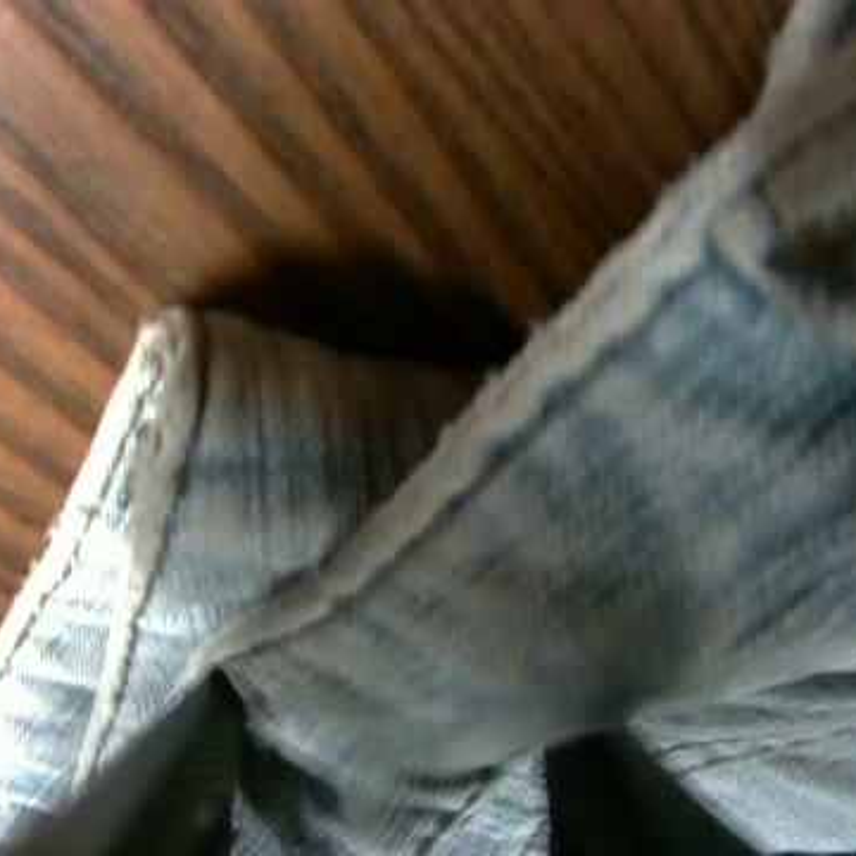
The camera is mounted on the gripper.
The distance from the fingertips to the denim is 4.9 centimetres.
